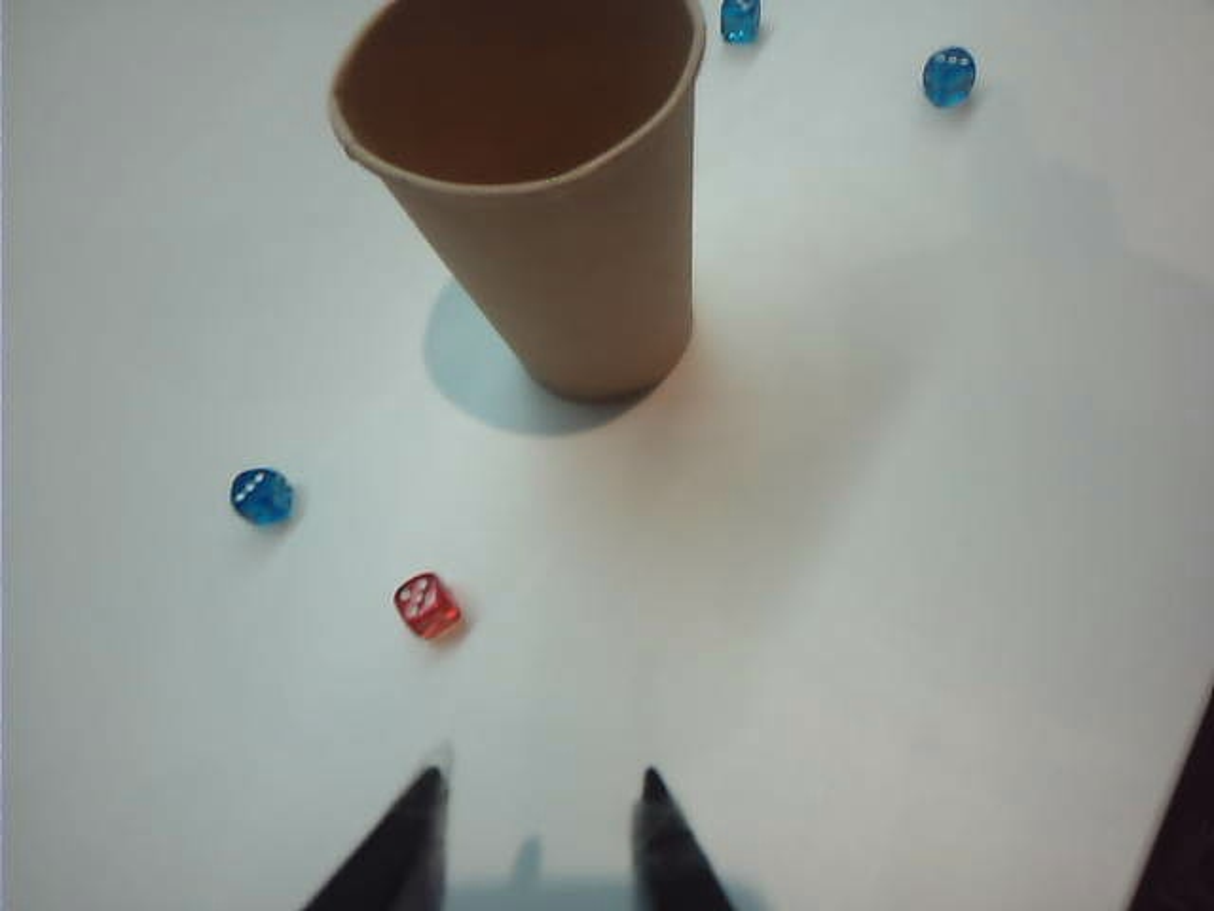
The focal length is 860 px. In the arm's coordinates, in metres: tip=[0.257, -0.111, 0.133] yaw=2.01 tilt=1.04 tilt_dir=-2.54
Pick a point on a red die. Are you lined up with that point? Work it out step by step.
Red die: at (425, 608)
Where the gripper would land if lowered vertically: (707, 875)
Error right in the image: about -0.065 m
Error up in the image: about 0.057 m
Image right, in the arm's axes = (cos(yaw), sin(yaw)) = (cos(2.01), sin(2.01)) = (-0.425, 0.905)
Image up, in the arm's axes = (-sin(yaw), cos(yaw)) = (-0.905, -0.425)
Move = error right * image right + error up * image up = -0.065 * (-0.425, 0.905) + 0.057 * (-0.905, -0.425) = (-0.024, -0.083) m
New position = tip + move = (0.257, -0.111) + (-0.024, -0.083) = (0.233, -0.194) m
Length of the move = sqrt((-0.024)^2 + (-0.083)^2) = 0.086 m
Lined up (within 0.02 m)? 0.086 >= 0.02, so no
